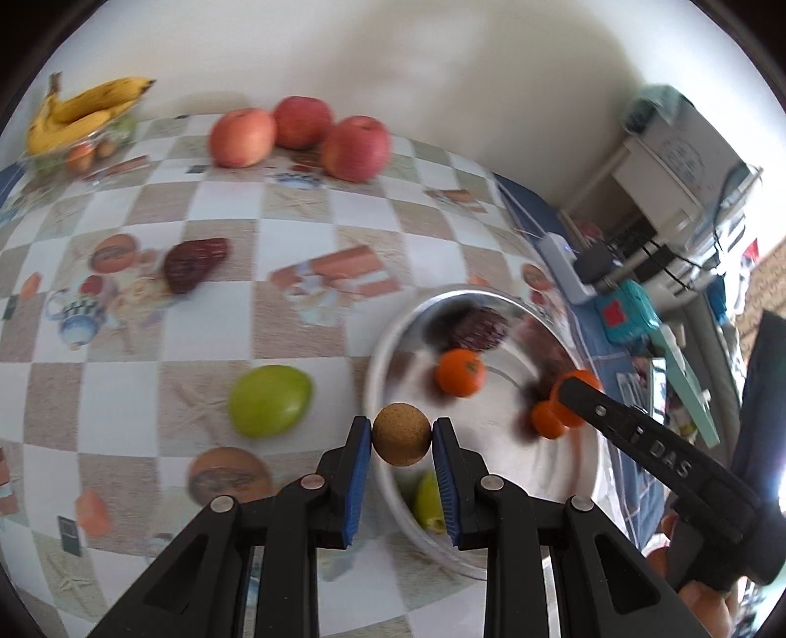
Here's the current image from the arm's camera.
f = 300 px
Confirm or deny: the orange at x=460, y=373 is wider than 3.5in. no
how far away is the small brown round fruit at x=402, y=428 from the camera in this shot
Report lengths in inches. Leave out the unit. 4.5
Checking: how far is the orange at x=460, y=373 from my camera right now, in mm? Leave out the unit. 210
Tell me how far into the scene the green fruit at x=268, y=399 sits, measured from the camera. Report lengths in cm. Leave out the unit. 14.7
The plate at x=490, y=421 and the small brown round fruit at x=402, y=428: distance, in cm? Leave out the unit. 14.5
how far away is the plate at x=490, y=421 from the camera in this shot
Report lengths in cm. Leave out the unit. 23.6
